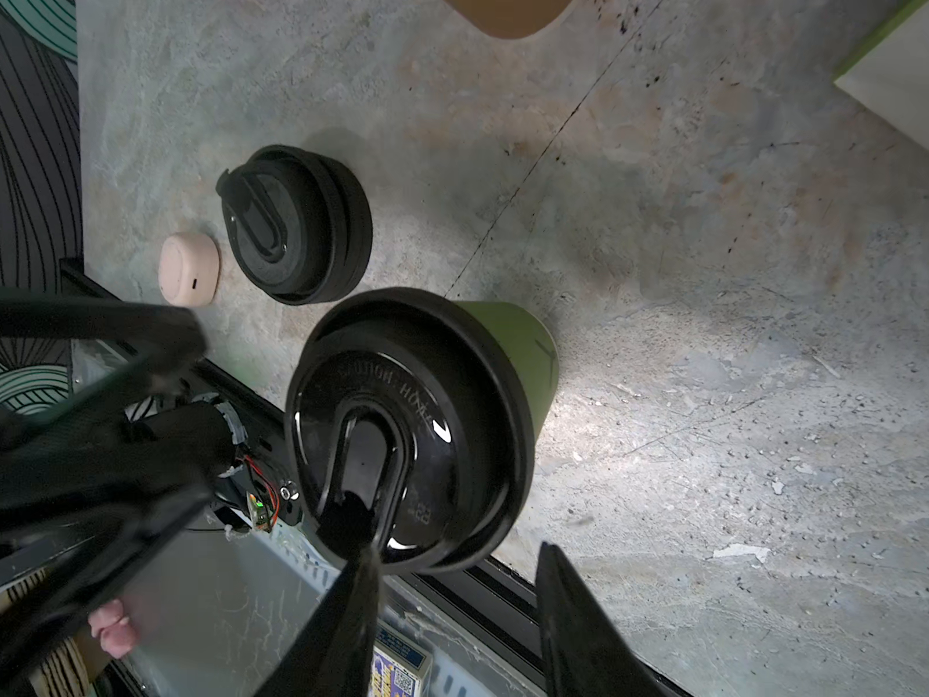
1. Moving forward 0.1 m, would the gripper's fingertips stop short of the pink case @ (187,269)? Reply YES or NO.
YES
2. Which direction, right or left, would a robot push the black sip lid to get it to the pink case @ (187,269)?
left
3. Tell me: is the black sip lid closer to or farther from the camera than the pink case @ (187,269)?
closer
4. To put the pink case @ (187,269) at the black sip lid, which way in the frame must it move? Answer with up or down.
down
